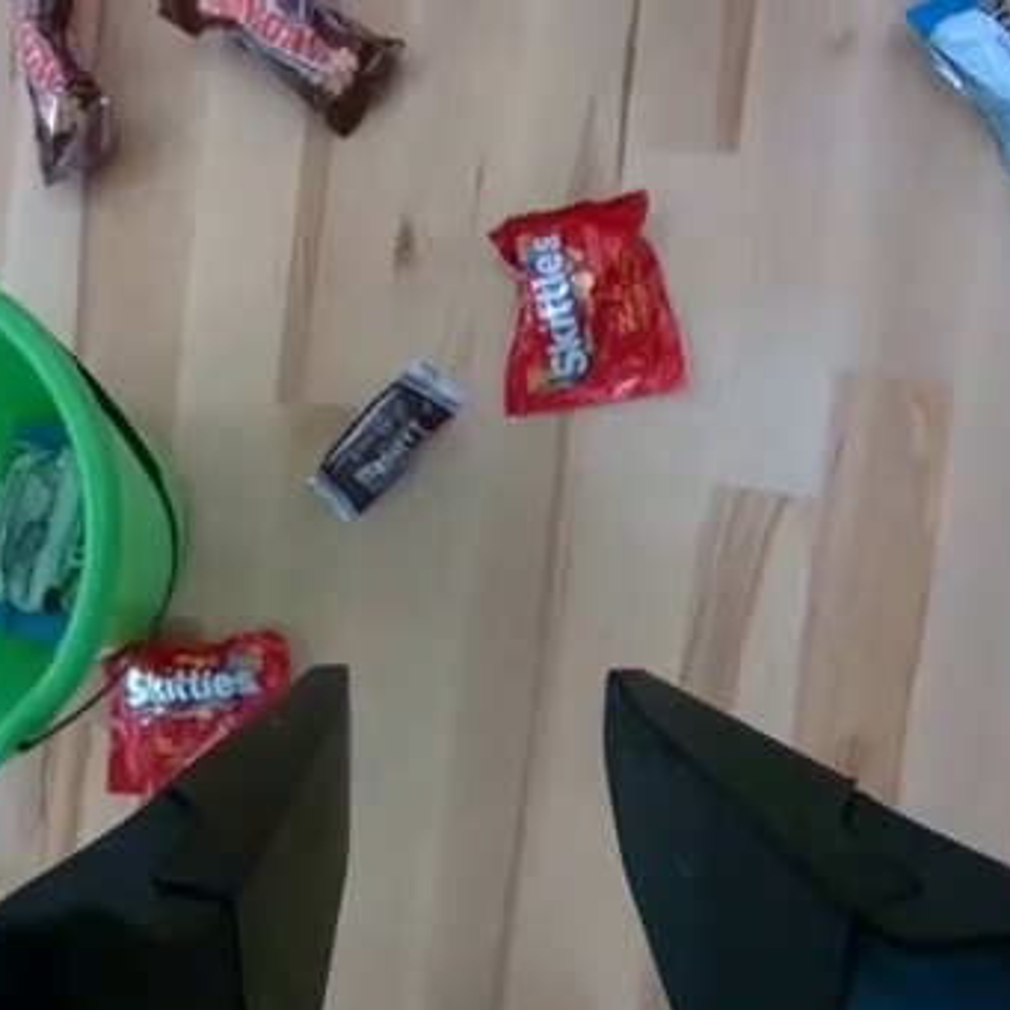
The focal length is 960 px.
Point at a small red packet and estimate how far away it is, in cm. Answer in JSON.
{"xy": [599, 336], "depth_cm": 36.9}
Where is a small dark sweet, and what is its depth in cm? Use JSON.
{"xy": [336, 60], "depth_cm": 37.7}
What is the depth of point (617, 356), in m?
0.37
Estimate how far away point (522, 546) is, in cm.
38.6
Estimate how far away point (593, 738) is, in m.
0.38
